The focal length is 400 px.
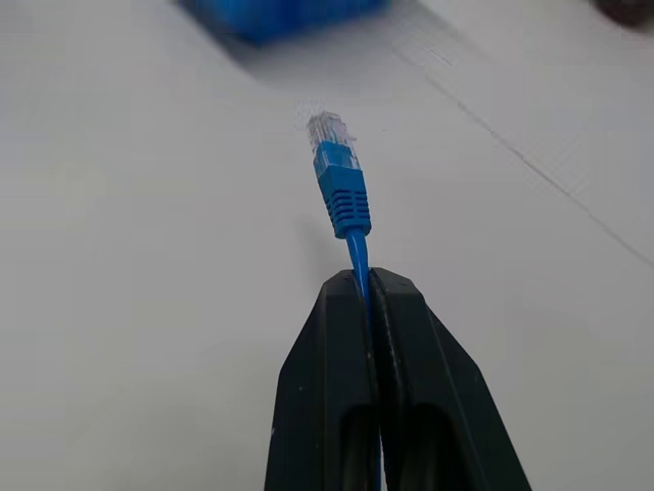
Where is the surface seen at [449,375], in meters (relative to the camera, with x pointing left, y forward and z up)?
(-0.020, 0.063, -0.020)

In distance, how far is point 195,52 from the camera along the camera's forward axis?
0.245 metres

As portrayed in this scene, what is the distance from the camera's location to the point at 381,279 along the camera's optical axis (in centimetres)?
8.5

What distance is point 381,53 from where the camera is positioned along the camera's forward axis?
29.4cm

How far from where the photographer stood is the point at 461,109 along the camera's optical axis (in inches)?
11.35

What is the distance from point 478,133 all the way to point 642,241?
0.133 metres

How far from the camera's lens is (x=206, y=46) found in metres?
0.251

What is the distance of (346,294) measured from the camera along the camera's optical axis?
0.078 m

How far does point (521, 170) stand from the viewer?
27.5 centimetres

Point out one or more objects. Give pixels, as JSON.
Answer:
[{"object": "cable", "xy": [339, 188]}]

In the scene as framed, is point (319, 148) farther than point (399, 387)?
Yes

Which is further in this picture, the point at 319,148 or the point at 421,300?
the point at 319,148

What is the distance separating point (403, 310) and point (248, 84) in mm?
210

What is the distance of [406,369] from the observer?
0.063 m

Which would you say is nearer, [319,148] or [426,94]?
[319,148]

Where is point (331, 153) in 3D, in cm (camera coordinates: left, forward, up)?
(-0.3, 11.9, 2.7)
